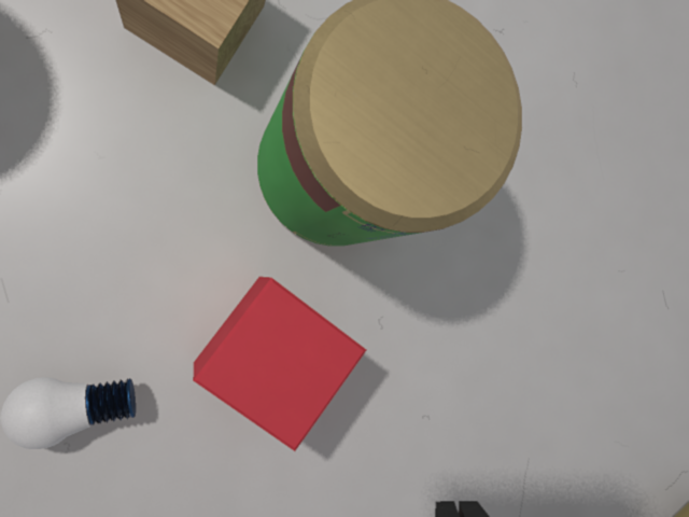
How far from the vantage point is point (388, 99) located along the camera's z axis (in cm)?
16.7

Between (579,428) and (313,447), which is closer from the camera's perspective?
(313,447)

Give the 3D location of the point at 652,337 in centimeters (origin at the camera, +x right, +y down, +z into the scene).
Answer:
(17.3, 4.4, 32.0)

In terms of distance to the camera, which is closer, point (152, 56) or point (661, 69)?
point (152, 56)

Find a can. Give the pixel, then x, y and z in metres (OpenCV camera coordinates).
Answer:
[391,124], at (0.014, -0.039, 0.167)

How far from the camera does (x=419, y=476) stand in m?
0.284

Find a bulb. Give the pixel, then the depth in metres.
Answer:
(62, 409), 0.222 metres

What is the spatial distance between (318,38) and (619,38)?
0.757 feet

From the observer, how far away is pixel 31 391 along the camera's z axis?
220 millimetres

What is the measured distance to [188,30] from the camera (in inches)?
8.55

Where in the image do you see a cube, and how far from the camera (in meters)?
(277, 362), 0.219 meters

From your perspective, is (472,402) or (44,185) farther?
(472,402)

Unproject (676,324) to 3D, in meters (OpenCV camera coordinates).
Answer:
(0.188, 0.038, 0.324)

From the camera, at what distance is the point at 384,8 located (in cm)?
16.7

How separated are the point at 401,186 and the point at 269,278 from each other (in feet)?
0.256

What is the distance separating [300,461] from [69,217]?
15.2 centimetres

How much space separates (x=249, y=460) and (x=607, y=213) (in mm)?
228

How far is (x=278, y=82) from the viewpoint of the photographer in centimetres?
27.0

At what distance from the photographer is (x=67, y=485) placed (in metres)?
0.244

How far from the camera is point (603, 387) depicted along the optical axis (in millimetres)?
311
